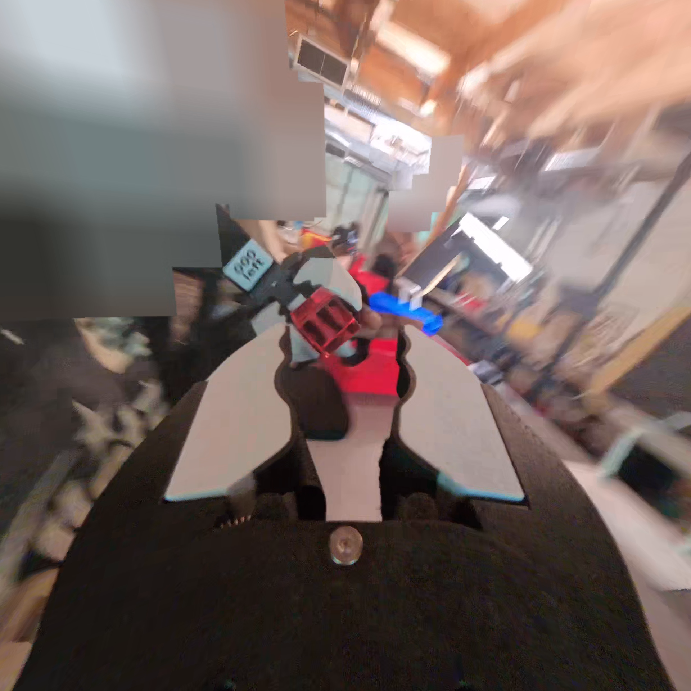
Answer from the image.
(1) How far away from the viewer does the point at column 683, row 429 sit?
1. 88.8 cm 2. 325.3 cm 3. 46.4 cm 4. 170.0 cm
Solution: 3. 46.4 cm
(2) Which one is more in the foreground, the point at column 554, row 81 or the point at column 410, row 403?
1. the point at column 554, row 81 2. the point at column 410, row 403
Solution: 2. the point at column 410, row 403
(3) How far does the point at column 392, row 391 lie from the point of view of this shot?
1. 61.3 cm 2. 234.0 cm 3. 31.4 cm 4. 119.7 cm
Solution: 1. 61.3 cm
(4) The point at column 456, row 114 or the point at column 310, row 510, farther from camera?
1. the point at column 456, row 114 2. the point at column 310, row 510
Solution: 1. the point at column 456, row 114
(5) Estimate how far from the lens the point at column 249, row 374 is.
1. 18.3 cm 2. 9.4 cm
Solution: 2. 9.4 cm
